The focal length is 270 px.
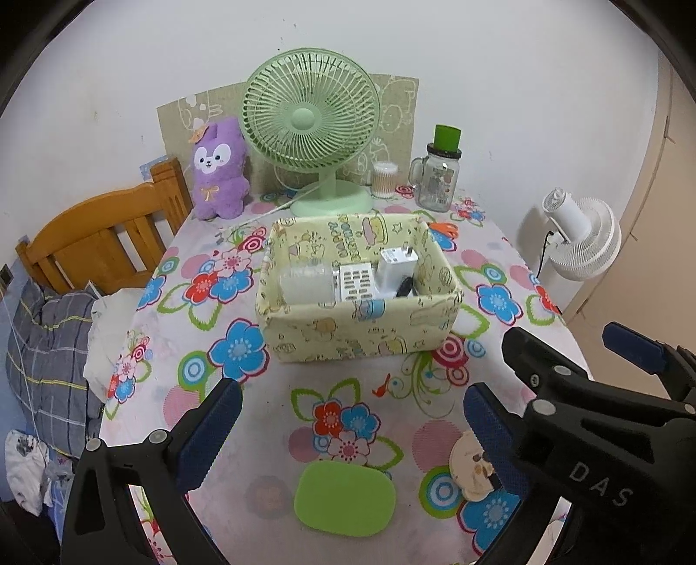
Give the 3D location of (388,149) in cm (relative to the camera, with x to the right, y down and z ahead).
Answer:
(8.8, -36.8, 55.6)

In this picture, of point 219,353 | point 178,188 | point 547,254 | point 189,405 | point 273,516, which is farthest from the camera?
point 547,254

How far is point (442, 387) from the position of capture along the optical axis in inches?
11.06

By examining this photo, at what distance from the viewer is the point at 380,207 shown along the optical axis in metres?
0.539

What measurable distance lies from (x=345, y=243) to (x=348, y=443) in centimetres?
24.9

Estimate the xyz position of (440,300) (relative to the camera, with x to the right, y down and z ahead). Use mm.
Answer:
(82, -4, 238)

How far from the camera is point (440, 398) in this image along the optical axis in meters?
0.273

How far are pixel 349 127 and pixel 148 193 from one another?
530mm

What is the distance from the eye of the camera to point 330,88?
27.1 cm

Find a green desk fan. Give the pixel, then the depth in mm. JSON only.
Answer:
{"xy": [311, 130], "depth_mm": 322}

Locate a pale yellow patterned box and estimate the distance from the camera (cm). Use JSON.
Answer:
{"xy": [361, 330], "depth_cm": 25.4}

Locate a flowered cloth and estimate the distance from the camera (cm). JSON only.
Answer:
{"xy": [269, 417], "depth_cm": 25.7}

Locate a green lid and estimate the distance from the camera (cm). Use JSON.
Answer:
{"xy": [447, 137], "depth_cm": 41.6}

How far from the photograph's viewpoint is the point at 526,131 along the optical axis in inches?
19.91

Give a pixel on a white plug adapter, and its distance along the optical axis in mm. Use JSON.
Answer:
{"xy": [396, 264], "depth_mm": 327}

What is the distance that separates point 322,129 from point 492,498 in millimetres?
505

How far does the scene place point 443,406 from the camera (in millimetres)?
266

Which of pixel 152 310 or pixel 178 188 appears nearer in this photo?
pixel 152 310

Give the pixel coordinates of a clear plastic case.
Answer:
(304, 284)

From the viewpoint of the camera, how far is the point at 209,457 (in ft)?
0.235

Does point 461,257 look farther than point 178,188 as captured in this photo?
No

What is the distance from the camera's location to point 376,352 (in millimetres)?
291

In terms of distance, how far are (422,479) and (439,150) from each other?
1.743ft
